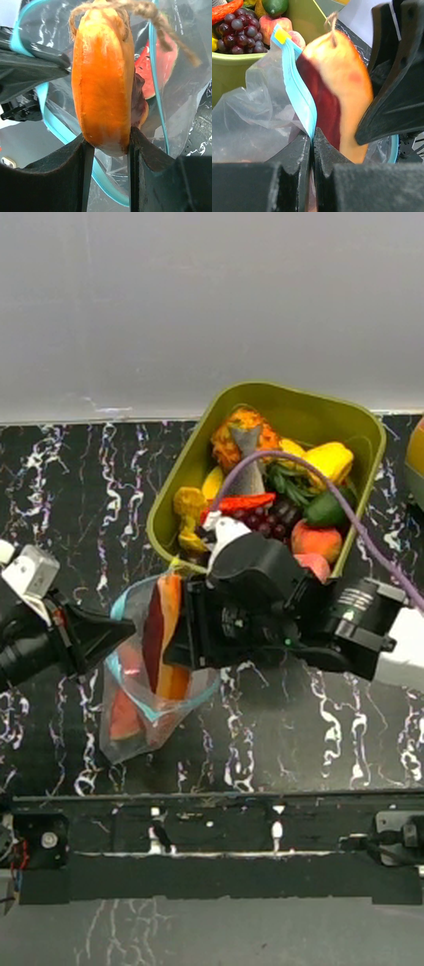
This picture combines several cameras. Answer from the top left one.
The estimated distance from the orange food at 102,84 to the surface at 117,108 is 1.5 cm.
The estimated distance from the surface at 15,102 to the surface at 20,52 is 26.3 cm.
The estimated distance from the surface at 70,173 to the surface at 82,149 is 2.7 cm.
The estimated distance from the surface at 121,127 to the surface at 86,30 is 5.0 cm.
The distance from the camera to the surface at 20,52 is 13.2 cm.
